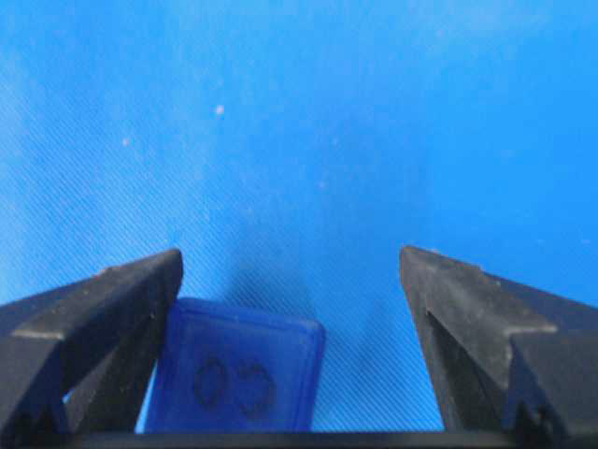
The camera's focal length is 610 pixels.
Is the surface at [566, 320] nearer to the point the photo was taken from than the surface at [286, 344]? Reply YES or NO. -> YES
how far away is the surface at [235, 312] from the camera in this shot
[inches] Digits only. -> 5.6
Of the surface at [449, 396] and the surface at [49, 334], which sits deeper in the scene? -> surface at [449, 396]
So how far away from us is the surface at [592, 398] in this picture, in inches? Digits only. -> 3.0
